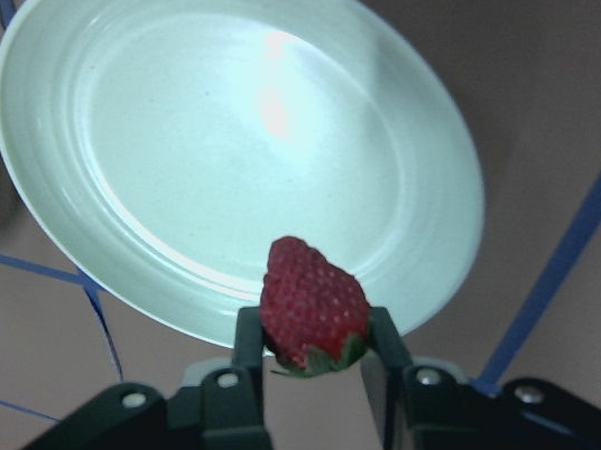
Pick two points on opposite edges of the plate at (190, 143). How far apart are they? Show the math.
Actual size: about 18.7 cm
Edges: (4, 33), (471, 266)
Size in the image = sqrt((471 - 4)^2 + (266 - 33)^2) = 522 px
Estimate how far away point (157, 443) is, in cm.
10.1
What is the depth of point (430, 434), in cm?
8.5
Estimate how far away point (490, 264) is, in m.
0.227
